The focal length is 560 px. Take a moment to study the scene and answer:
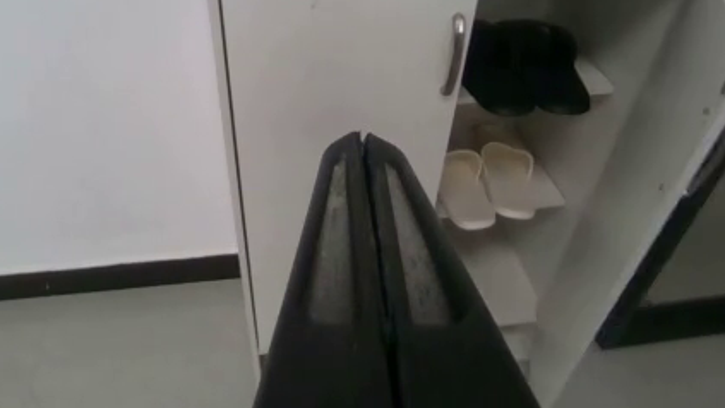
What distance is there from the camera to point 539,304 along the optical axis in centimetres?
101.2

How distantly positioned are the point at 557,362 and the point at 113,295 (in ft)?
2.766

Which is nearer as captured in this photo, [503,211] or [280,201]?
[280,201]

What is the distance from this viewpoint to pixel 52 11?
72.3 centimetres

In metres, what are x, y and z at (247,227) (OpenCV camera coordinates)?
(-0.140, 0.028, 0.670)

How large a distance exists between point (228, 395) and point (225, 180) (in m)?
0.388

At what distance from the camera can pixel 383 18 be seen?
528mm

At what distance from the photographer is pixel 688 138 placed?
2.073 ft

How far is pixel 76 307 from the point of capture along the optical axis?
108.4cm

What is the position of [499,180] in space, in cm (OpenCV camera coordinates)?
(21.7, -3.8, 91.4)

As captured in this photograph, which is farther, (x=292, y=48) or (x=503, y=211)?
(x=503, y=211)

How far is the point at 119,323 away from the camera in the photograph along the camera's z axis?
42.22 inches

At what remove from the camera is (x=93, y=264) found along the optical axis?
3.484 feet

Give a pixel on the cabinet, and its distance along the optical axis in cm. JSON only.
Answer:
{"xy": [353, 119], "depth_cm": 60.2}

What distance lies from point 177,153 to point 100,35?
234 mm

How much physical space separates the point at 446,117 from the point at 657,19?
27.1 cm

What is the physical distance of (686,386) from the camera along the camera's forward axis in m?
1.130

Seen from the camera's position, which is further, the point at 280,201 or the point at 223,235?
the point at 223,235
